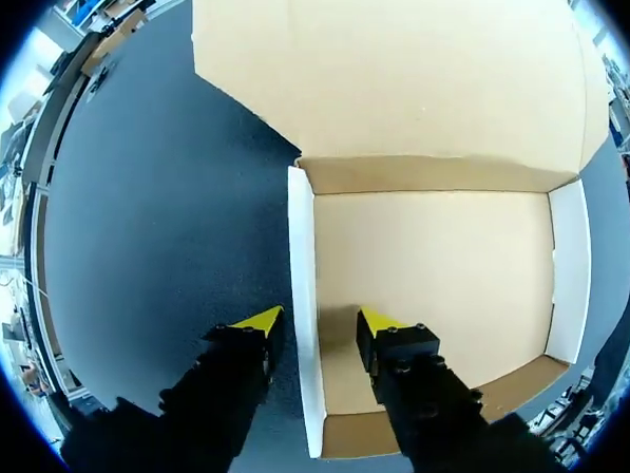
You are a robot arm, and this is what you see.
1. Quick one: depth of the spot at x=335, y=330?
Maybe 111 millimetres.
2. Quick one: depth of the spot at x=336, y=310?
Maybe 112 millimetres.
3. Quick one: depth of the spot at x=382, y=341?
Maybe 70 millimetres.
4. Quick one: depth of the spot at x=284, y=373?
Maybe 112 millimetres.
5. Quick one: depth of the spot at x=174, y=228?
Maybe 126 millimetres.
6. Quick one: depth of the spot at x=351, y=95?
Maybe 64 millimetres.
